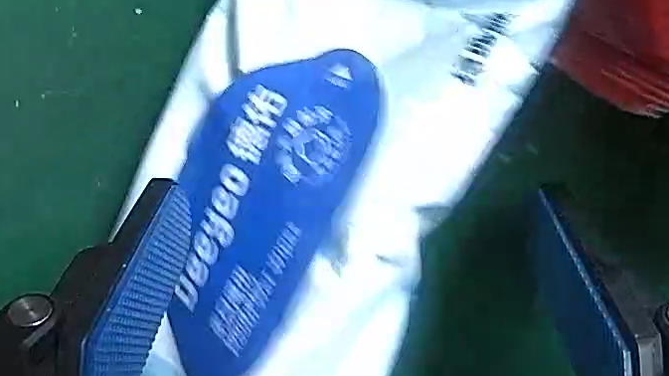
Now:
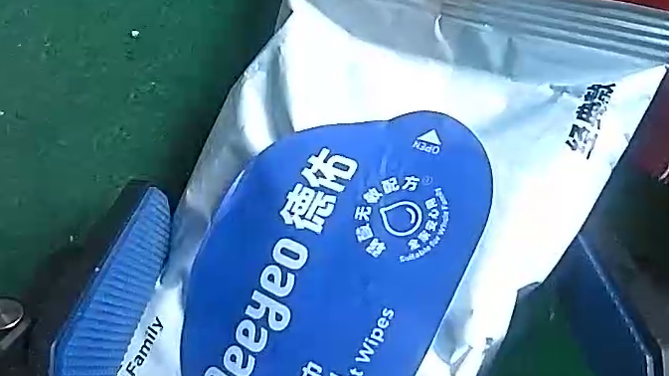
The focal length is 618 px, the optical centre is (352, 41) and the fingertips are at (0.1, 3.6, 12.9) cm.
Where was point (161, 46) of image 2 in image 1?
[159, 31]
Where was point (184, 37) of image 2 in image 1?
[176, 19]
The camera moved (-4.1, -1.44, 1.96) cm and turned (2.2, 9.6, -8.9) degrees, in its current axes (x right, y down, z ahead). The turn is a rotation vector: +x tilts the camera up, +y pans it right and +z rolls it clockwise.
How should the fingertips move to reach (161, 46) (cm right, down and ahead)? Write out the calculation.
Match in image 1: (159, 31)
Lens distortion: small
Without the rotation = (159, 31) rotated by (-2.2, -9.6, 8.9) degrees = (41, 15)
Parallax in x = 41 - 161 = -120 px
Pixels from centre = 41 - 352 = -311 px
Depth = (focal length * move right - pixels from centre * move ahead) / parallax = (618 * (-4.1) - (-311) * 1.96) / (-120) = (-2533.8 - (-609.56)) / (-120) = -1924.24 / (-120) = 16.0 cm
Right of the camera ≈ -5.1 cm
Down from the camera ≈ 0.1 cm
From the fingertips = (right, down, depth) - fingertips = (-5.1, 0.1, 16.0) - (0.1, 3.6, 12.9) = (-5.2, -3.5, 3.1) cm
Between the fingers? no
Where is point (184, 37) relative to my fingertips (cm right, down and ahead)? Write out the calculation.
Match in image 1: (176, 19)
Lens distortion: small
Without the rotation = (176, 19) rotated by (-2.2, -9.6, 8.9) degrees = (62, 5)
Parallax in x = 62 - 184 = -122 px
Pixels from centre = 62 - 352 = -290 px
Depth = (focal length * move right - pixels from centre * move ahead) / parallax = (618 * (-4.1) - (-290) * 1.96) / (-122) = (-2533.8 - (-568.4)) / (-122) = -1965.4 / (-122) = 16.1 cm
Right of the camera = (x - centre x) * depth / focal length = (184 - 352) * 16.1 / 618 = -4.4 cm
Down from the camera = (y - centre y) * depth / focal length = (37 - 41) * 16.1 / 618 = -0.1 cm
From the fingertips = (right, down, depth) - fingertips = (-4.4, -0.1, 16.1) - (0.1, 3.6, 12.9) = (-4.5, -3.7, 3.2) cm
Between the fingers? no
